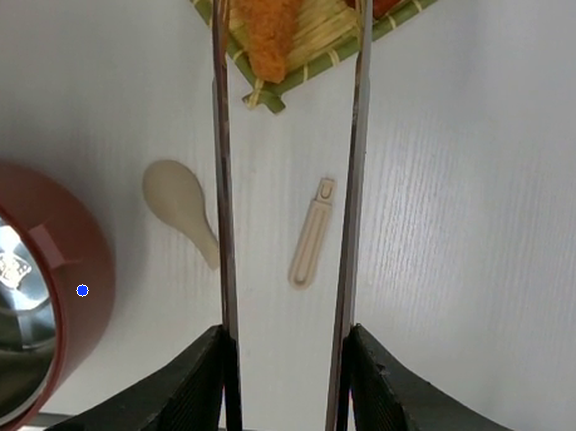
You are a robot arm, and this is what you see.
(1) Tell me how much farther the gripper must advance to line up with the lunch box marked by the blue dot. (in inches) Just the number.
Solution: 2.7
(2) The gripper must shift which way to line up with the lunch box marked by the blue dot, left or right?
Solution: left
